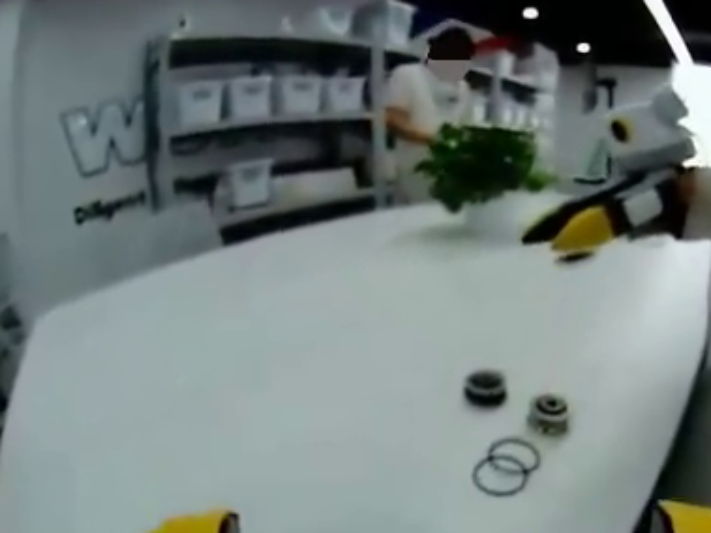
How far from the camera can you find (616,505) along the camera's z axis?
20.7 centimetres

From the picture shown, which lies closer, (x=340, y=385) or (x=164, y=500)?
(x=164, y=500)

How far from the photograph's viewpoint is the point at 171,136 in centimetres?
195.1

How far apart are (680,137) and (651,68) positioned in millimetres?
5577

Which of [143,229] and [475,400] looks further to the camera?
[143,229]

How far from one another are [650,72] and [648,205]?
18.431 feet

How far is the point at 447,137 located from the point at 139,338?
862 millimetres

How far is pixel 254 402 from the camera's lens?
40.3cm

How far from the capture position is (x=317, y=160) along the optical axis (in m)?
3.145

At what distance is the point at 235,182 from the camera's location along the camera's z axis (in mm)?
2373

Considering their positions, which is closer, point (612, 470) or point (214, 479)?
point (612, 470)

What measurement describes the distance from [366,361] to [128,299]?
0.658 meters

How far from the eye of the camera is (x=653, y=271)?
0.694 meters

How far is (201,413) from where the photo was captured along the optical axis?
389 mm

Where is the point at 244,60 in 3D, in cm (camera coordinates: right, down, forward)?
(-84.6, -146.9, 252.2)

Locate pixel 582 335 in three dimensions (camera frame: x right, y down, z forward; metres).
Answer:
(0.301, 0.086, 0.465)

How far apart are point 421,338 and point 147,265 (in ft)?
3.226

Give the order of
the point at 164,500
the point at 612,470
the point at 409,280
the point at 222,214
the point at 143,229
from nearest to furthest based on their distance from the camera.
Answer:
the point at 612,470
the point at 164,500
the point at 409,280
the point at 143,229
the point at 222,214

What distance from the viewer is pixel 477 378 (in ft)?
1.207

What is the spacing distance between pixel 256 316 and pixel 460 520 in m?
0.479

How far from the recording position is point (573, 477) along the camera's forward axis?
0.246 metres

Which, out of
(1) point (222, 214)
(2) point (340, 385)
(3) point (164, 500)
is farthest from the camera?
(1) point (222, 214)

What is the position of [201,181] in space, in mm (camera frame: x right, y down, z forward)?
(-1100, -621, 2650)
